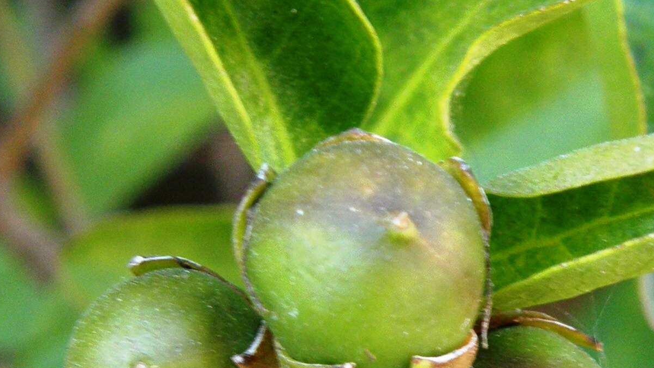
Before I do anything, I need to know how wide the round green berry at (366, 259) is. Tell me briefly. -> Maybe 15 mm.
